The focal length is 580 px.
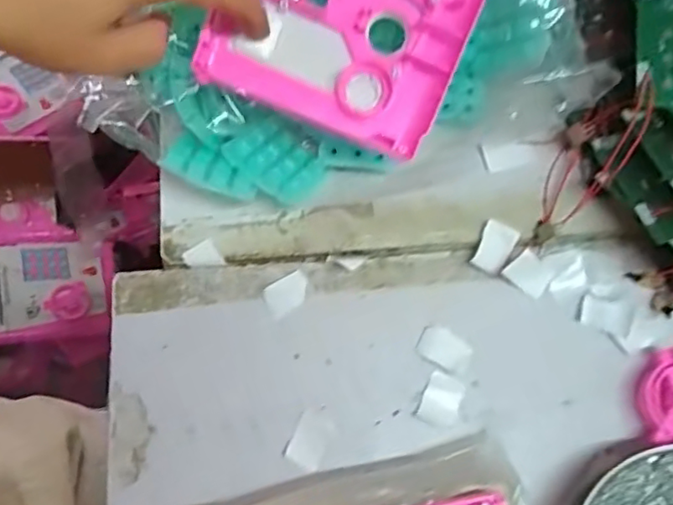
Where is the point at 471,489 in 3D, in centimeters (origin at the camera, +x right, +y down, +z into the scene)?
(6.5, 11.7, 29.1)

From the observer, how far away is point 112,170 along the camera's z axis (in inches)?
29.53

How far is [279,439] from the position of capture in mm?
325

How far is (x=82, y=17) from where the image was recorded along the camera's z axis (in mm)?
251

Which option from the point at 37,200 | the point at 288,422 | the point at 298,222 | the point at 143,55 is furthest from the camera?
the point at 37,200

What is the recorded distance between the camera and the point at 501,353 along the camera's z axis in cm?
35.3

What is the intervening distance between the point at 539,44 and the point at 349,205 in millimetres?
146

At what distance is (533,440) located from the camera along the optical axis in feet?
1.106

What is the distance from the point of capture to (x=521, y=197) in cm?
37.9

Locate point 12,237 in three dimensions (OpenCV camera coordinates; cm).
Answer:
(-42.0, -1.9, 71.8)

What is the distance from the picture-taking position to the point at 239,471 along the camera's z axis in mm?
317

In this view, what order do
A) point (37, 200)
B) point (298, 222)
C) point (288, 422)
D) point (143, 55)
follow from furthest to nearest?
1. point (37, 200)
2. point (298, 222)
3. point (288, 422)
4. point (143, 55)

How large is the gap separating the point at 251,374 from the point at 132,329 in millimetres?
78

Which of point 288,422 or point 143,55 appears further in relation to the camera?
point 288,422

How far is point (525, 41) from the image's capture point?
14.52 inches

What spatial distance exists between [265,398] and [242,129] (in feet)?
0.529

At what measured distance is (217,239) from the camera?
1.167 ft

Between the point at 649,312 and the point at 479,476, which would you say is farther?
the point at 649,312

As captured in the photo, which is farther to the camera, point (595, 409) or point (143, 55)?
point (595, 409)

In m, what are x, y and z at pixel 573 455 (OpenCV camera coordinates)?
(0.130, 0.113, 0.336)

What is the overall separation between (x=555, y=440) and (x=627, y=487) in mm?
40

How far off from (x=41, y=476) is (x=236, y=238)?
0.693ft

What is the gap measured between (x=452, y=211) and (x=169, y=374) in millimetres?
199
